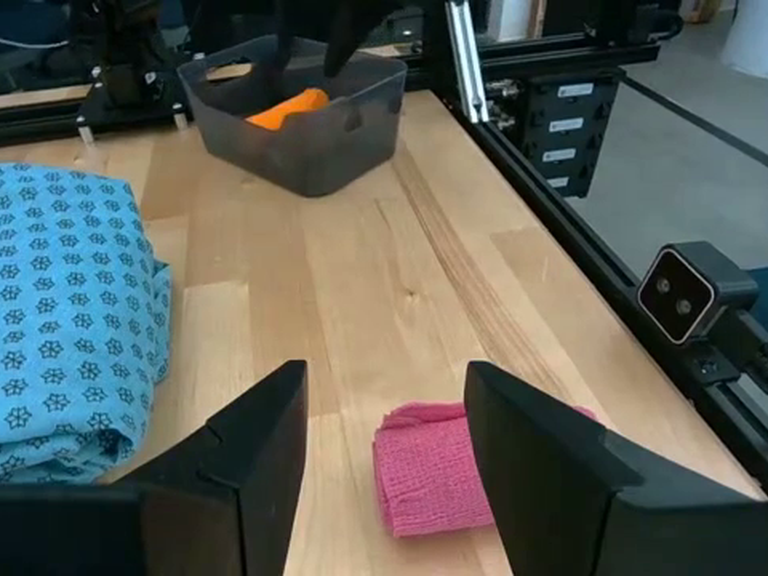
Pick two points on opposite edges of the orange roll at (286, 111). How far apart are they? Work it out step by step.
Real size ≈ 8.2 cm
Edge pixels: (258, 125), (326, 93)
Apparent size = √((326 - 258)² + (125 - 93)²) = 75 px
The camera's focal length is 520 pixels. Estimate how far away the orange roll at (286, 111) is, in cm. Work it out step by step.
Distance = focal length · real size / apparent size = 520 · 8.2 / 75 = 56.9 cm
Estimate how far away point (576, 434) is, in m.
0.073
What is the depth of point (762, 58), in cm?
280.9
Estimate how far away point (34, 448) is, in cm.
26.7
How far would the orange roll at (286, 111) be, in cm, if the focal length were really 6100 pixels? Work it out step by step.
Distance = focal length · real size / apparent size = 6100 · 8.2 / 75 = 666.9 cm
